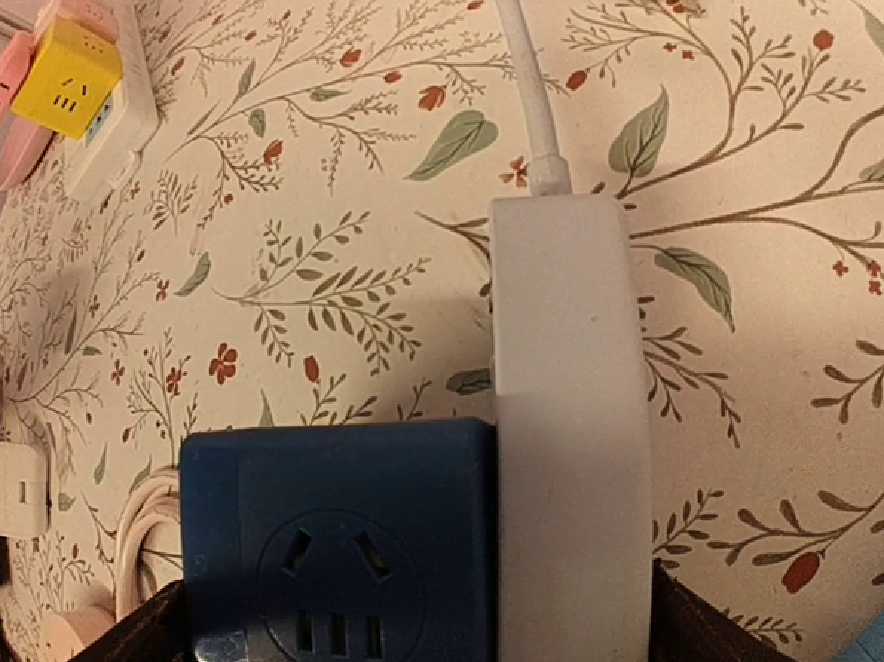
### To center the gripper's aim on the white power strip at pixel (x=575, y=500), which vertical direction in the camera picture?
up

### Exercise: find the lateral displacement from the fingertips to the white power strip at pixel (x=575, y=500). Measure in m. Number only. Positive means right.
+0.026

### Please tell me the depth of the white power strip at pixel (x=575, y=500) as seen from the camera. Measure in m. Number only.
0.079

